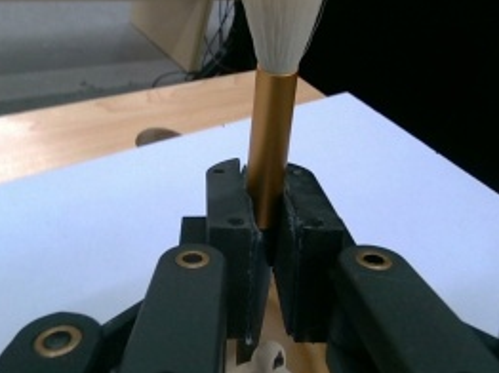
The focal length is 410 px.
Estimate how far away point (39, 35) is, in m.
1.85
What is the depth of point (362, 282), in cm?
6.9
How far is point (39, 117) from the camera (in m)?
0.36
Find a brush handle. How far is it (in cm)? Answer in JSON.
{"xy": [275, 86], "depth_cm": 8.4}
